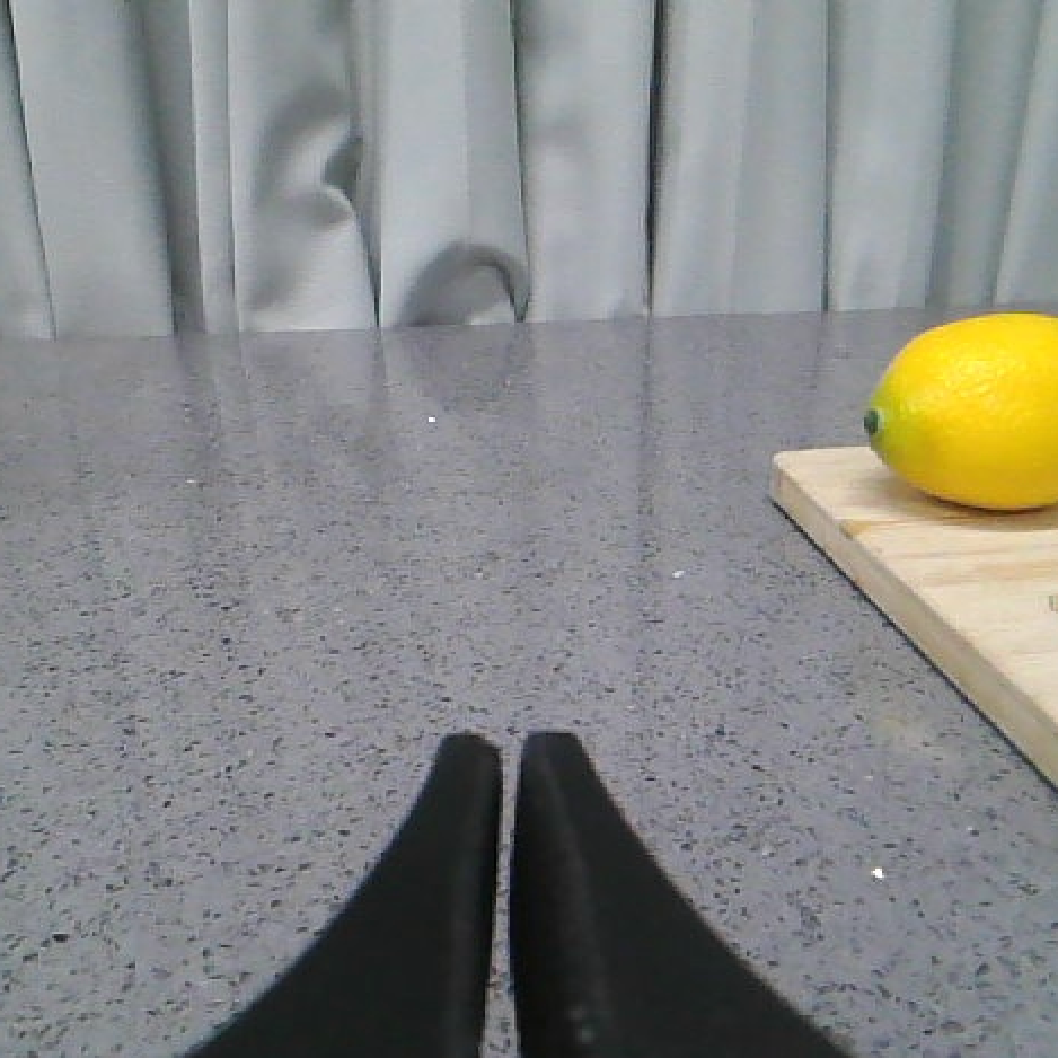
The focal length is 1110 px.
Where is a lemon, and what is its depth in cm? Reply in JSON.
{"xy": [1002, 411], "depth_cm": 33.6}
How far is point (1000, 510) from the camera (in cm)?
36.7
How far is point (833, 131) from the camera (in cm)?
73.8
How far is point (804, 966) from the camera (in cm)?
21.2
